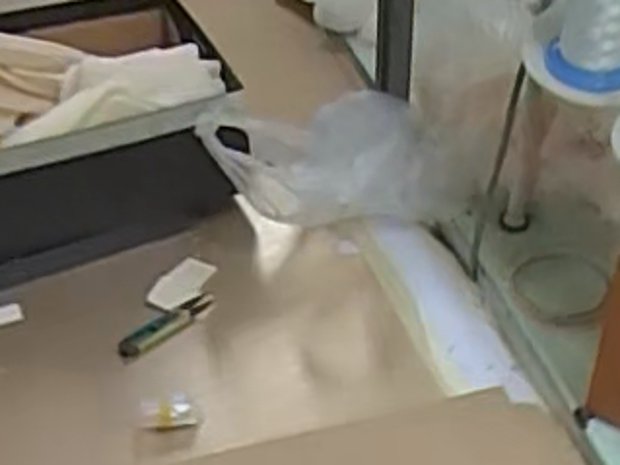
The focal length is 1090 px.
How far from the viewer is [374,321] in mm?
949

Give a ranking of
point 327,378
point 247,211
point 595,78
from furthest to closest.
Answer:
1. point 247,211
2. point 327,378
3. point 595,78

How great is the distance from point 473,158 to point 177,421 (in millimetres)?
352

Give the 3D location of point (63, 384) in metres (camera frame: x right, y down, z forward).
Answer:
(-0.202, 0.126, 0.925)

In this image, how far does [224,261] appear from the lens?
1.027 m

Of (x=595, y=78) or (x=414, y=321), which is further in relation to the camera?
(x=414, y=321)

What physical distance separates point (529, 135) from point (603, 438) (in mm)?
284

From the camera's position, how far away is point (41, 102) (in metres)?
1.012

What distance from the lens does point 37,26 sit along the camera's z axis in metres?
1.131

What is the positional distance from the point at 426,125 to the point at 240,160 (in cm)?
19.6

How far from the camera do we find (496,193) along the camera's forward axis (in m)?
0.995

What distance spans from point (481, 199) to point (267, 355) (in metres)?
0.248

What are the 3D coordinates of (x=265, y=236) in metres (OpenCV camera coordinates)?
(-0.041, 0.004, 1.042)

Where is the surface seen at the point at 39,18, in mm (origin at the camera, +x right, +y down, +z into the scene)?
(-269, -214, 1140)

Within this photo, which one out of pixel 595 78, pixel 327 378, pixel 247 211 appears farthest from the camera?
pixel 247 211

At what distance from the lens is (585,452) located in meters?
0.823

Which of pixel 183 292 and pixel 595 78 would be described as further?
pixel 183 292

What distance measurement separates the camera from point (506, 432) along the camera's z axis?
0.850 m

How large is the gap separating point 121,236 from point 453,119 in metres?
0.324

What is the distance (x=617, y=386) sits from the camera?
2.681 ft

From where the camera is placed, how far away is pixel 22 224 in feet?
3.217

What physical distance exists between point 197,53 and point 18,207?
0.700 ft
